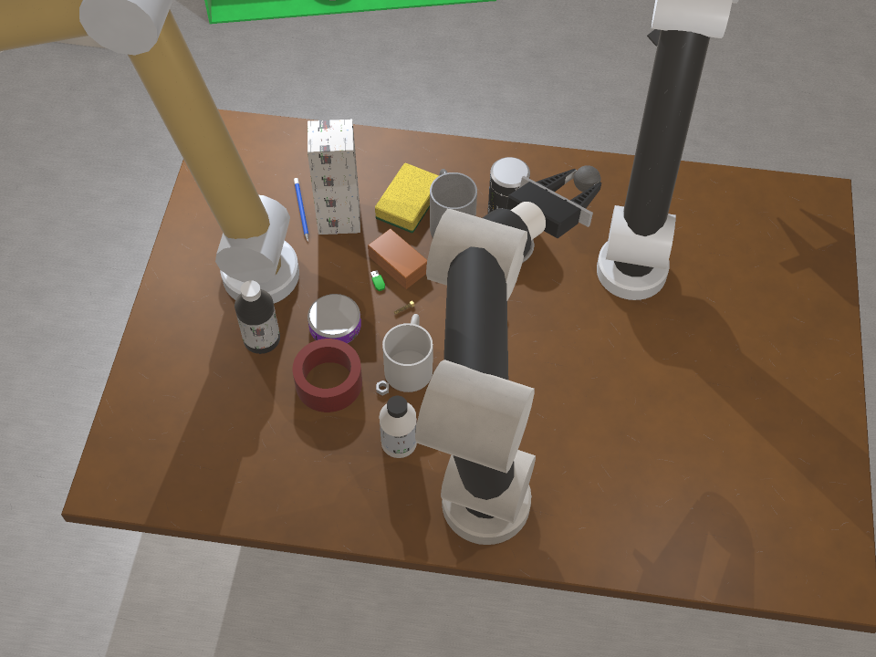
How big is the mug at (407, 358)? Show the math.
True span ≈ 10.7 cm
Endpoints: (407, 323), (407, 391)
Span in the image = 391 − 323 = 68 px
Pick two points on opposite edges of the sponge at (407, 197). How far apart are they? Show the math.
True span ≈ 7.9 cm
Endpoints: (387, 189), (428, 206)
Span in the image = √((428 − 387)² + (206 − 189)²) = 44 px
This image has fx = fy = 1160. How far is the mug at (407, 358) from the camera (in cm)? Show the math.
Depth = focal length × true span ÷ span in the image = 1160 × 10.7 ÷ 68 = 182.5 cm
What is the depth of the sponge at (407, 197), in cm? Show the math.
Depth = focal length × true span ÷ span in the image = 1160 × 7.9 ÷ 44 = 208.3 cm
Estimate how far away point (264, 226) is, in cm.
181.2
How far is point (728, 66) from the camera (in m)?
3.09
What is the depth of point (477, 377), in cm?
129.5
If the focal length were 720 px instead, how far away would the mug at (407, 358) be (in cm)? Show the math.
Depth = focal length × true span ÷ span in the image = 720 × 10.7 ÷ 68 = 113.3 cm
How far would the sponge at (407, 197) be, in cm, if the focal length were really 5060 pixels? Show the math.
Depth = focal length × true span ÷ span in the image = 5060 × 7.9 ÷ 44 = 908.5 cm
